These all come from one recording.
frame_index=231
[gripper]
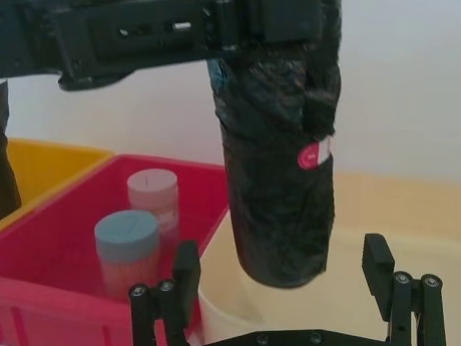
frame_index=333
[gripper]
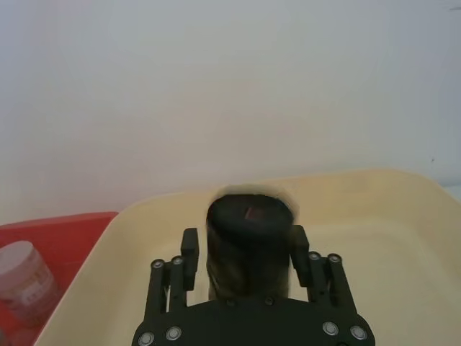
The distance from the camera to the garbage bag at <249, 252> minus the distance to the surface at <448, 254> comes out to -170 mm.
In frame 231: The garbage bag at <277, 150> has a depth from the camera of 144 mm.
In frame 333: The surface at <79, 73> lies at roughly 349 mm from the camera.
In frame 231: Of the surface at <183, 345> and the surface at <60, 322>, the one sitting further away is the surface at <60, 322>.
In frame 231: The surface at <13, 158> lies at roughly 550 mm from the camera.
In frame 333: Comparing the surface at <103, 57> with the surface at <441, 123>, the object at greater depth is the surface at <441, 123>.
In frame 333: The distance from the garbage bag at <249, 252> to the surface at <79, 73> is 335 mm.
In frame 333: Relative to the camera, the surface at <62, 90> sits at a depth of 361 mm.
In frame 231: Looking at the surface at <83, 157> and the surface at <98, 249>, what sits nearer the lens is the surface at <98, 249>.
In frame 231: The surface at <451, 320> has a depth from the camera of 339 mm.
